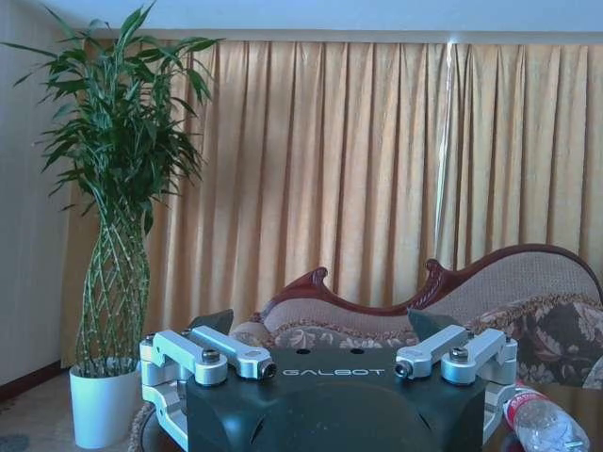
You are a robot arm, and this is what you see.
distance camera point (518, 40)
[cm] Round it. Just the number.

233

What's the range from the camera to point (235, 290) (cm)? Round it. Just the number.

252

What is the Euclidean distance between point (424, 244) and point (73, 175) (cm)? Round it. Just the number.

201

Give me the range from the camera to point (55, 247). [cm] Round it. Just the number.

247

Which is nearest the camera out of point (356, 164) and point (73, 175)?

point (73, 175)

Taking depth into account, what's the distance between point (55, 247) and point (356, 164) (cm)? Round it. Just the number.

208

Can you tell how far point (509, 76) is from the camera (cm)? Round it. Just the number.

239

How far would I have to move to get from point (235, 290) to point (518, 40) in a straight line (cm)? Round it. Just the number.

244

